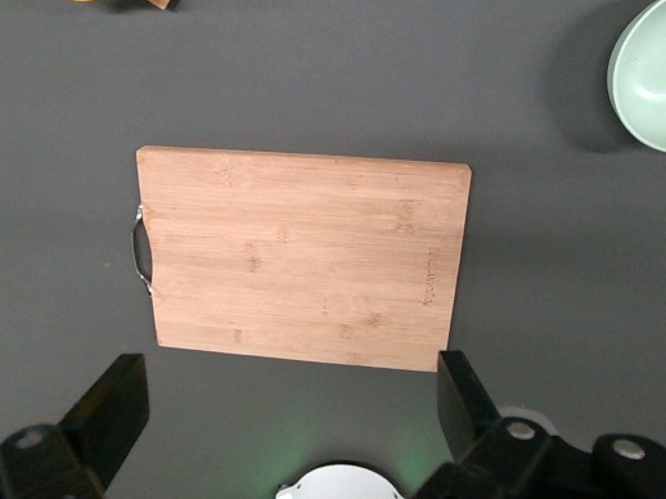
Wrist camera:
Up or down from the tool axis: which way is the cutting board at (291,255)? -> Move the gripper down.
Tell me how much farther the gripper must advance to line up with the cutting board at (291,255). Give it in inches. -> Close to 14.0 in.
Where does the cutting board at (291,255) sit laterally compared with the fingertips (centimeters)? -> Estimate: 2.6 cm left.
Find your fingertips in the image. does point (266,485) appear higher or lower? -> Point (266,485) is lower in the image.
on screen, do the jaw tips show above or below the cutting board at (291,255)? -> In the camera image, the jaw tips are below the cutting board at (291,255).
